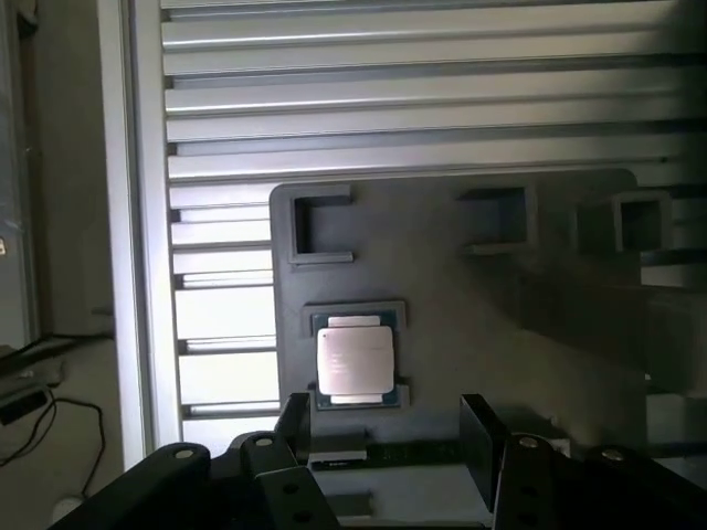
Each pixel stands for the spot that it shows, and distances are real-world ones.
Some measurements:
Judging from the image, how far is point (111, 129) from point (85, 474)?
approx. 1152 millimeters
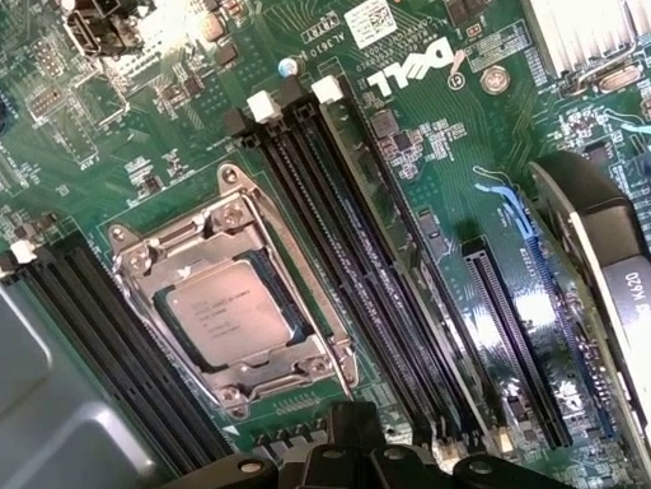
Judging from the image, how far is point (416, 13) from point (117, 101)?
approx. 107 millimeters
